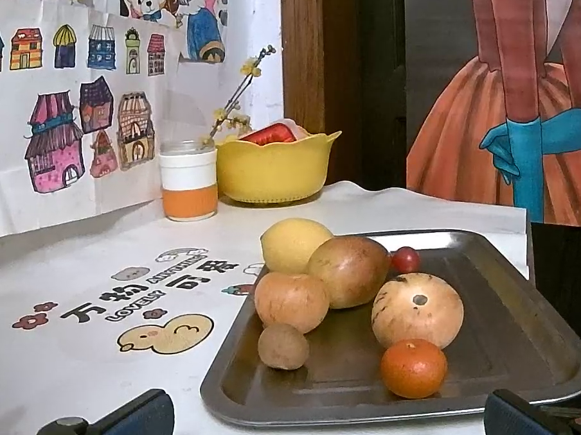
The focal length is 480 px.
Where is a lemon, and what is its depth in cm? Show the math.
Location: (292, 239)
Edge pixels: (269, 270), (310, 220)
Span in pixels = sqrt((310 - 269)^2 + (270 - 220)^2) = 65 px
Physical span: about 5.2 cm
Depth = focal length * physical span / span in pixels = 480 * 5.2 / 65 = 38.4 cm
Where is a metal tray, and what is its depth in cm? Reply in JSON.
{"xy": [514, 344], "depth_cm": 27.6}
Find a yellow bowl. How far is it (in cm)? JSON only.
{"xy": [275, 172], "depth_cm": 67.3}
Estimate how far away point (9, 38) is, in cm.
37.6
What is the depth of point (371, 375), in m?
0.266
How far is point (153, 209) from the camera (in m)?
0.653
